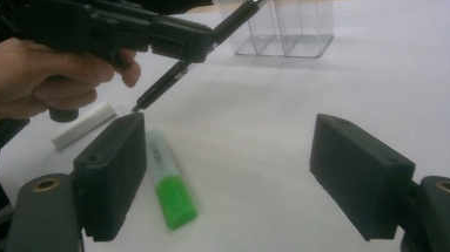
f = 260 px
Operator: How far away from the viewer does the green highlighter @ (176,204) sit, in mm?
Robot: 197mm
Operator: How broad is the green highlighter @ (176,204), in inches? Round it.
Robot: 1in
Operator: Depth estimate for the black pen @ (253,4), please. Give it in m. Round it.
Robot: 0.18m
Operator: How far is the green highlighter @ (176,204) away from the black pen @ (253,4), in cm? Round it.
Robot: 16cm
